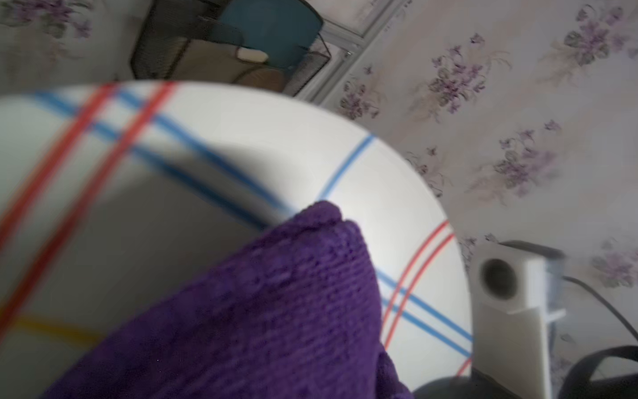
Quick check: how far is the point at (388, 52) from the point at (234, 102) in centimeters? 72.0
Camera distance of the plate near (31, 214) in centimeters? 5.2
